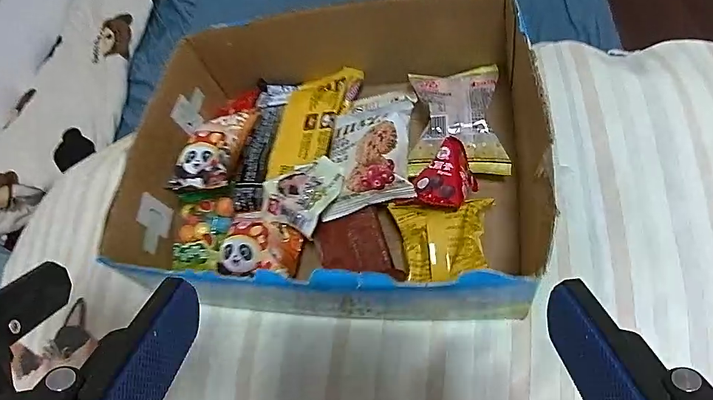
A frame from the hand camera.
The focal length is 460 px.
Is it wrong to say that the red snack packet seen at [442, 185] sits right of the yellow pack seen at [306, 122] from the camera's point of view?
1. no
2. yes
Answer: 1. no
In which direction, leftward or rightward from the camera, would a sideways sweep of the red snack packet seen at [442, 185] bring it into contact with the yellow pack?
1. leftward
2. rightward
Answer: 1. leftward
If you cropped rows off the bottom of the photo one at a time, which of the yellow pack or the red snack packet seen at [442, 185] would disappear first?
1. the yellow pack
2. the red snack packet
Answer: 2. the red snack packet
